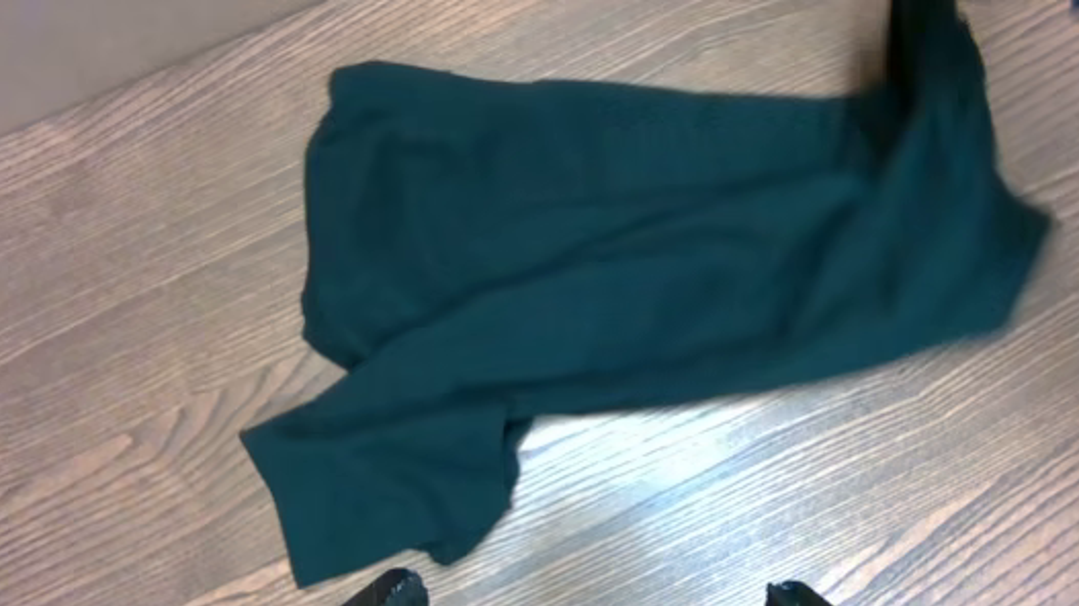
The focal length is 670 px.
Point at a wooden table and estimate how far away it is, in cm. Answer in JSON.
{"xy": [803, 510], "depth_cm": 43.0}
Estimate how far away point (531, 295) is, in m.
0.451
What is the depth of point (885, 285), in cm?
44.4
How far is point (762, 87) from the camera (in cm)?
49.1
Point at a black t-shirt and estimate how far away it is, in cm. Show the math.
Pixel: (639, 308)
Opposite edges: (315, 349), (983, 73)
Size in the image = √((983 − 315)² + (349 − 73)²) = 723 px
True size ≈ 51.0 cm
Depth = focal length × true size / size in the image = 670 × 51.0 / 723 = 47.3 cm
